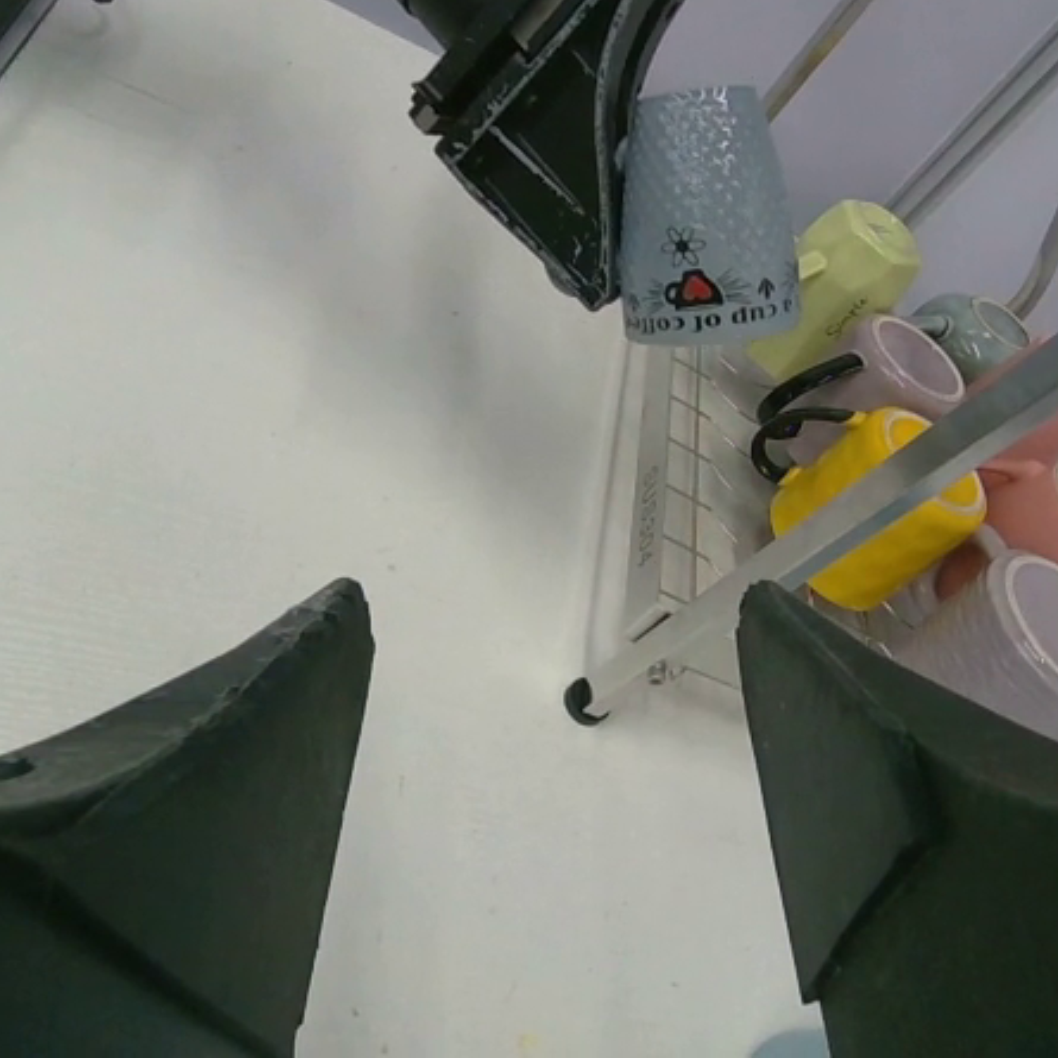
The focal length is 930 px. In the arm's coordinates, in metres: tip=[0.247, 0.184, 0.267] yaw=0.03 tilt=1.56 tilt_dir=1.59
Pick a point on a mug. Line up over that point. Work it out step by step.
Mug: pixel (707, 231)
Spot straight below the gripper: (213, 938)
Error right in the picture: about 0.081 m
Error up in the picture: about 0.200 m
Picture right, in the arm's axes = (cos(yaw), sin(yaw)) = (cos(0.03), sin(0.03)) = (1.000, 0.030)
Picture up, in the arm's axes = (-sin(yaw), cos(yaw)) = (-0.030, 1.000)
Move = error right * picture right + error up * picture up = 0.081 * (1.000, 0.030) + 0.200 * (-0.030, 1.000) = (0.075, 0.202) m
New position = tip + move = (0.247, 0.184) + (0.075, 0.202) = (0.322, 0.386) m
Length of the move = sqrt(0.075^2 + 0.202^2) = 0.215 m
Lined up already (within 0.02 m)? 0.215 >= 0.02, so no
